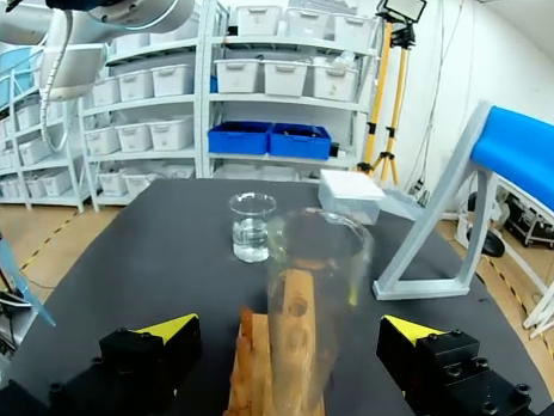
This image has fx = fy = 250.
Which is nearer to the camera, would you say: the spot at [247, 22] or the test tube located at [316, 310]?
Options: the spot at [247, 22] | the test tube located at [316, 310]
the test tube located at [316, 310]
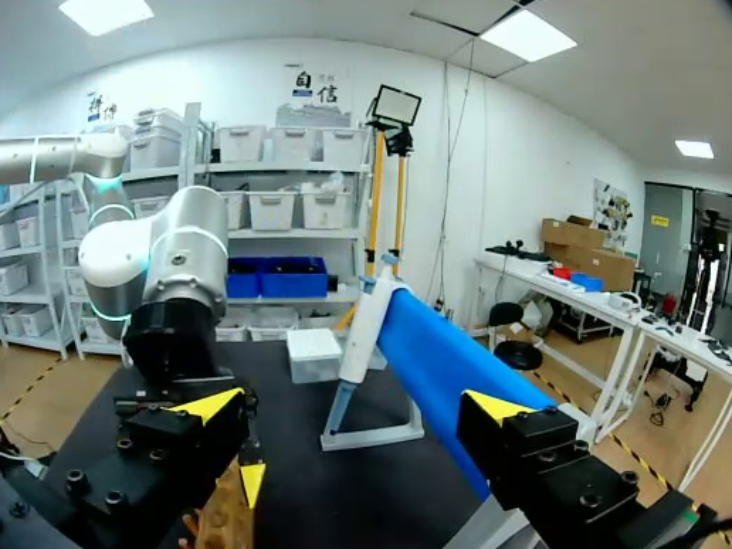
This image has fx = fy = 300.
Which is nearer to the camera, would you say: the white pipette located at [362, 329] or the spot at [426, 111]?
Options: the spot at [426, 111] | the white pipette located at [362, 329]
the white pipette located at [362, 329]
